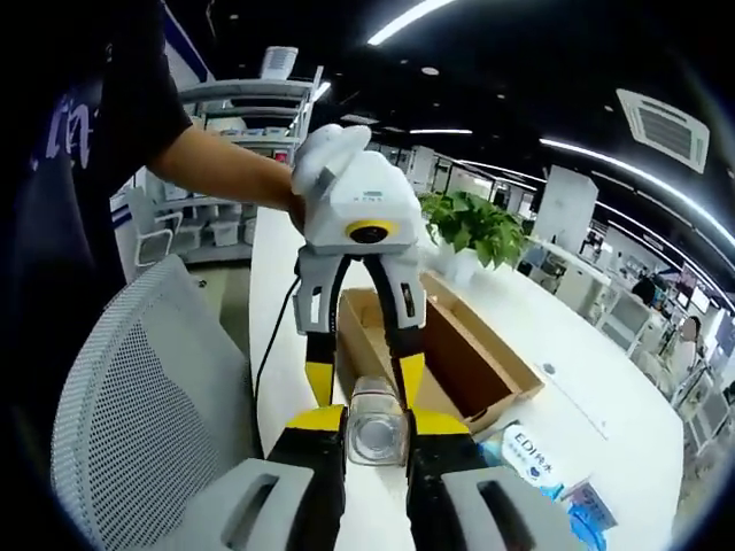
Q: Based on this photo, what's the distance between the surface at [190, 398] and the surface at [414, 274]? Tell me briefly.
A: It comes to 25.0 cm.
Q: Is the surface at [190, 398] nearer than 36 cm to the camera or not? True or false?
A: true
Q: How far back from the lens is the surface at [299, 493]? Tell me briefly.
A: Estimated at 4.4 cm.
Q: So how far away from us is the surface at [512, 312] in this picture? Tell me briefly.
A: The depth is 68.5 cm.
